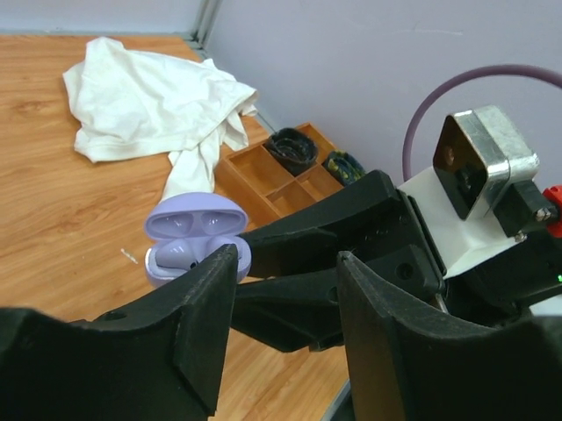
<question>Is the target, the charging case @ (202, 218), left or right of where the fingers are?</question>
<answer>left</answer>
